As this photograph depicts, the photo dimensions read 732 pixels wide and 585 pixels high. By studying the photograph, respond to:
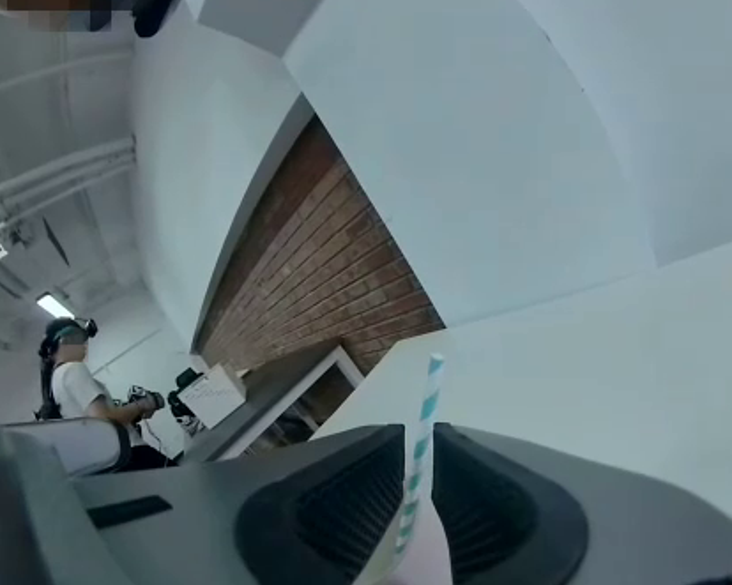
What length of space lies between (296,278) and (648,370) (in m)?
1.203

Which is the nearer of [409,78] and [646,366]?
[646,366]

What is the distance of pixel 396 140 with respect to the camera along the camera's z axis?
42.1 cm

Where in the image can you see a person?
(68, 370)

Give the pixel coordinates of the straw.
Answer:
(419, 449)

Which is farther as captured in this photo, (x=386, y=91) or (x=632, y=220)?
(x=386, y=91)

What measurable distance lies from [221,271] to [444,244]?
5.068 feet

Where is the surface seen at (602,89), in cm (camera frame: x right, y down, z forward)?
(40.2, -37.2, 28.9)

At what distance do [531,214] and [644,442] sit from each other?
0.324 meters

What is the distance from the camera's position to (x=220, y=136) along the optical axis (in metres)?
0.854

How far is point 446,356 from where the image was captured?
0.453 meters

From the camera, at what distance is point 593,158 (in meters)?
0.249

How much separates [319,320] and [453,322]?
0.830m

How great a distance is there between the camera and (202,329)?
315.7 cm

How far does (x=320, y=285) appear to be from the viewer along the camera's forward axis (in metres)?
1.109

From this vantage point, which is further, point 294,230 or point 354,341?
point 354,341

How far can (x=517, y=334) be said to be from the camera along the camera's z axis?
36.9 centimetres

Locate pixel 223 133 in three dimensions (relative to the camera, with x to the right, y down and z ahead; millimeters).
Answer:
(-516, -547, 831)

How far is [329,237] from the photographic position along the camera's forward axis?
941 millimetres
